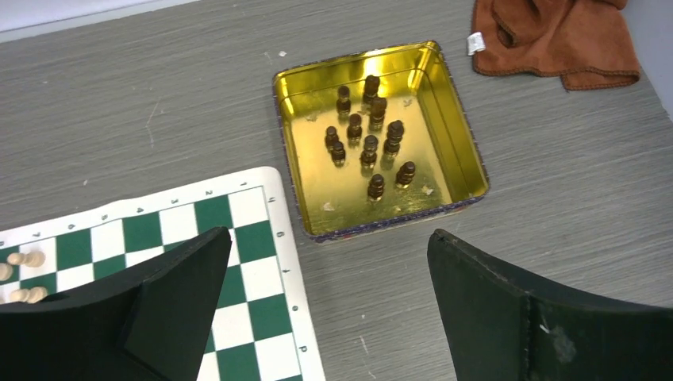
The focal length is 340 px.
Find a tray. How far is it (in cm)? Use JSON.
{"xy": [342, 213], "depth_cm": 35.2}
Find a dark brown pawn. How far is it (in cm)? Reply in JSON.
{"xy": [374, 190], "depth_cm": 34.3}
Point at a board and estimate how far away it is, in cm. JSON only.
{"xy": [92, 242], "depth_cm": 35.1}
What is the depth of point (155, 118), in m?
0.388
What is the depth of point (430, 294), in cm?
32.9
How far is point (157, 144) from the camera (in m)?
0.379
